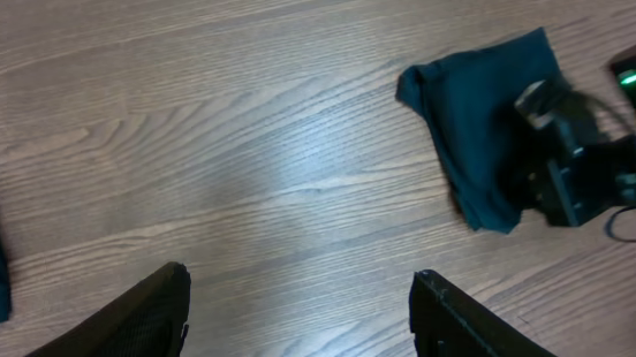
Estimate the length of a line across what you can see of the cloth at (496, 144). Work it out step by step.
Actual span ≈ 20.6 cm
Opposite edges: (468, 52), (519, 219)
Apparent span = √((519 - 468)² + (219 - 52)²) = 175 px
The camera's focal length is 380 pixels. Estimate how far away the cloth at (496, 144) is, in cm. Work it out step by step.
Depth = focal length × actual span / apparent span = 380 × 20.6 / 175 = 44.7 cm
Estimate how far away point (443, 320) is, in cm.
7.6
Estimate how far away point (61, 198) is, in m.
0.405
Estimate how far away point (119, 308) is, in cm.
6.8
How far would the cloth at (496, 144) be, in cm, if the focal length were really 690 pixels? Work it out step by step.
Depth = focal length × actual span / apparent span = 690 × 20.6 / 175 = 81.2 cm
